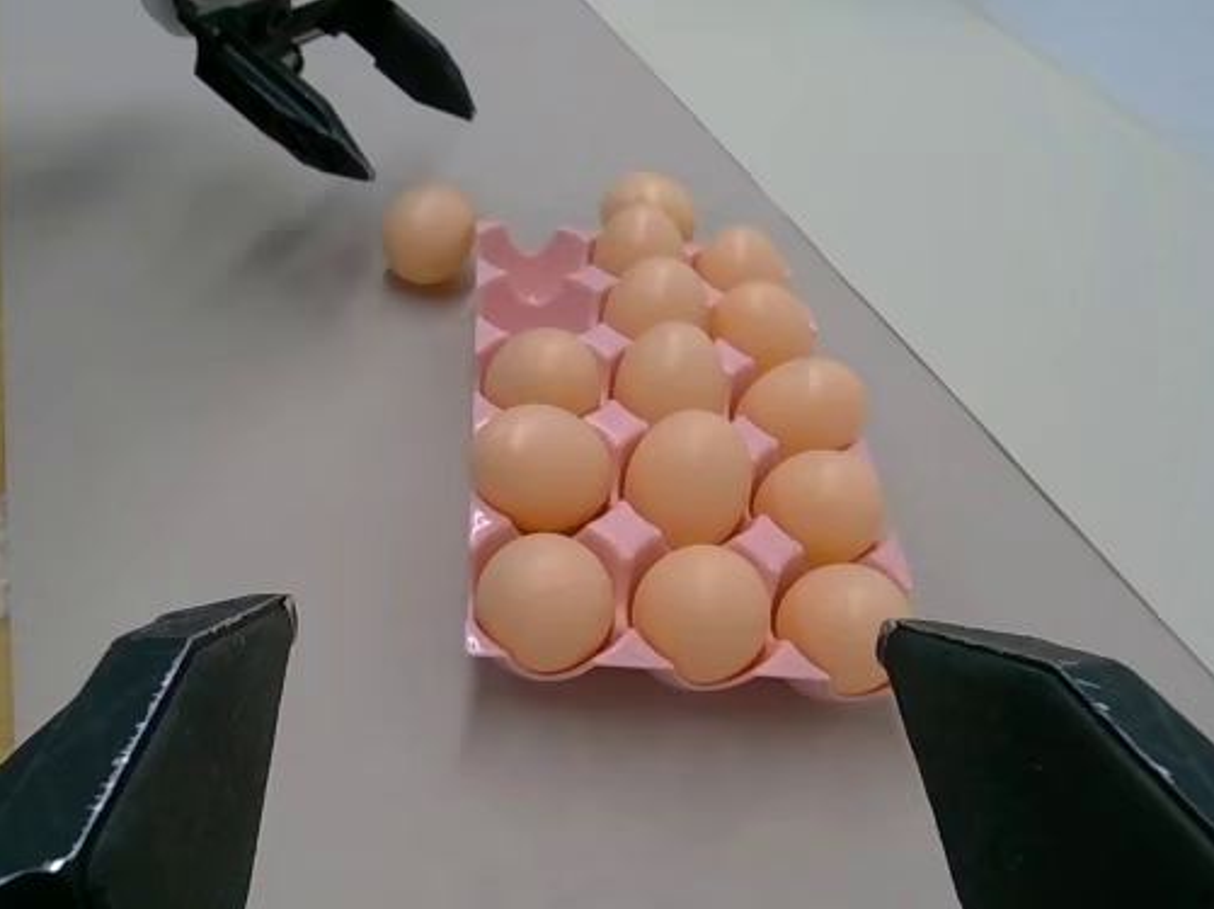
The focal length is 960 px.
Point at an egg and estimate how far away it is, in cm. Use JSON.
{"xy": [701, 604], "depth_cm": 26.1}
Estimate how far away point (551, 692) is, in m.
0.285
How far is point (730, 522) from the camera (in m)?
0.302
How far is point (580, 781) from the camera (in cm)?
26.5
